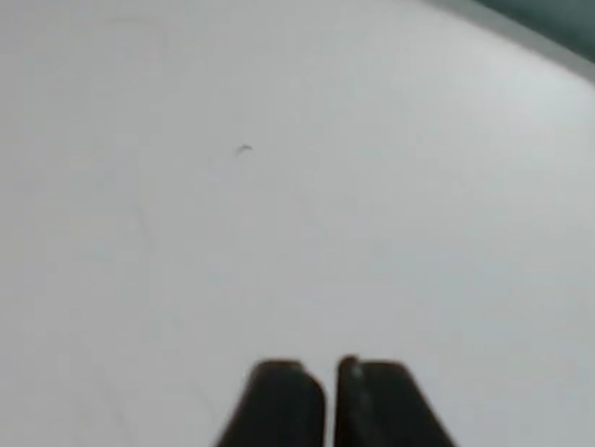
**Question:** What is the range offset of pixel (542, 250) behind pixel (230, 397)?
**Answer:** Approx. 60 millimetres

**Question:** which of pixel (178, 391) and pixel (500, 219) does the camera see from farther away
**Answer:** Pixel (500, 219)

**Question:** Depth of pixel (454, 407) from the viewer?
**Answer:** Approx. 314 millimetres

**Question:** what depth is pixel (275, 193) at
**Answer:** Approx. 285 millimetres

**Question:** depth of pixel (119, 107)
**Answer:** Approx. 262 millimetres

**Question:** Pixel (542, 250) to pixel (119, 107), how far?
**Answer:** Approx. 126 millimetres

